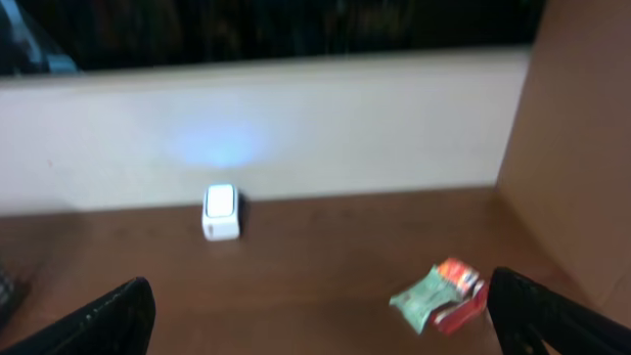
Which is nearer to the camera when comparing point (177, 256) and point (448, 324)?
point (448, 324)

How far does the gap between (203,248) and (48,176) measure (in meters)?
0.490

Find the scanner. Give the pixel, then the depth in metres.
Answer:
(220, 212), 0.840 metres

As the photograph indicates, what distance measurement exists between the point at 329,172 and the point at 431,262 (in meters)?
0.354

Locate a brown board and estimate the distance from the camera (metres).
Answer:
(593, 139), 0.620 metres

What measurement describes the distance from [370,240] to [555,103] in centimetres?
50.9

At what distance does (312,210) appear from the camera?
0.938 meters

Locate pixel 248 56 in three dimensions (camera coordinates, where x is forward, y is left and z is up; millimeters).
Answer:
(766, 156, 279)

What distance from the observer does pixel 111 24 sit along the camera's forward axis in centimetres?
71.6

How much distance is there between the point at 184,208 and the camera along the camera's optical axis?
0.965 metres

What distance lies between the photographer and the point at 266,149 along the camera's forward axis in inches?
34.91

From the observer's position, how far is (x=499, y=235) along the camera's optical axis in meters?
0.830

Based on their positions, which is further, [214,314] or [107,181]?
[107,181]

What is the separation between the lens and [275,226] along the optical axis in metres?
0.890

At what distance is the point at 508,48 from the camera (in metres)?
0.765

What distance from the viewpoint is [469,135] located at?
2.919 ft

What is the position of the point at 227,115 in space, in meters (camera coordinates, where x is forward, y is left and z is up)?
(0.825, 0.219, 0.155)

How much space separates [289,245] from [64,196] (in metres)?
0.676
